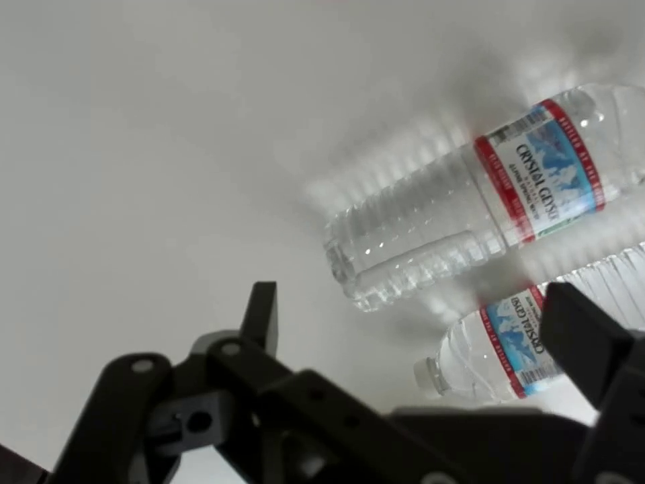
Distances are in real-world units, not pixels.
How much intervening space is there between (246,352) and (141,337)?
0.296m

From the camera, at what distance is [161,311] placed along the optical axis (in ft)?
1.195

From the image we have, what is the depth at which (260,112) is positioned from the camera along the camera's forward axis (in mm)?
281

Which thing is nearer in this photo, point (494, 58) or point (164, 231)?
point (494, 58)

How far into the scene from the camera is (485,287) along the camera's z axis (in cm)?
34.6

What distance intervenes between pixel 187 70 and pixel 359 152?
0.106 meters

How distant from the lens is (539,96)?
273mm

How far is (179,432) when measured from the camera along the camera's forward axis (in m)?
0.112

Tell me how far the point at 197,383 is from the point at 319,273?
0.233 m

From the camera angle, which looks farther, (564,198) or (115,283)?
(115,283)

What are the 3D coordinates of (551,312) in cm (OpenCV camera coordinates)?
(7.2, 2.2, 15.4)

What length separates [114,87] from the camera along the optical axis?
0.275 meters

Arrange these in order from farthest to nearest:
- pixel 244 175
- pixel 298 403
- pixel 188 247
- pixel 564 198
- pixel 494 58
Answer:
pixel 188 247
pixel 244 175
pixel 494 58
pixel 564 198
pixel 298 403

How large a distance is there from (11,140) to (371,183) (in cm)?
21.7

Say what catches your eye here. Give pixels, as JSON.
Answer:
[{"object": "clear water bottle", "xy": [423, 221]}]

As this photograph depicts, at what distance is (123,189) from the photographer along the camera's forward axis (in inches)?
12.21

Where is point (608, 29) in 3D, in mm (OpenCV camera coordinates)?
(146, -109, 254)

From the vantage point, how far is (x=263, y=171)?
0.301 meters
